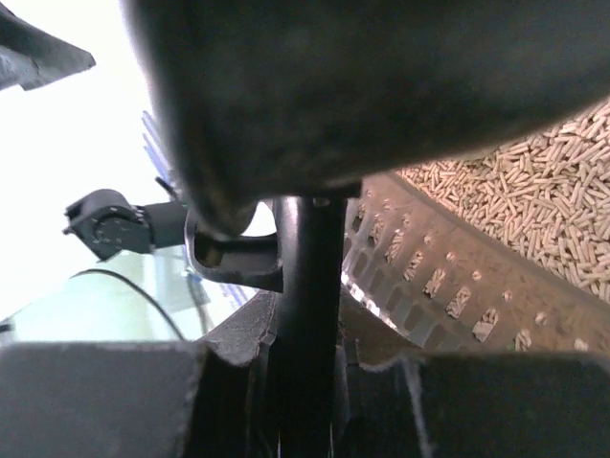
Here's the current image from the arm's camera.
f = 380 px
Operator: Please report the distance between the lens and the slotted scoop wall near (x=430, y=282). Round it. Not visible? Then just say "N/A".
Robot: about 5 inches
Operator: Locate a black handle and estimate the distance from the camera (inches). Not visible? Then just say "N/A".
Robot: (x=306, y=286), 3 inches
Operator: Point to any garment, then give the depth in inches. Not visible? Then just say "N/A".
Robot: N/A
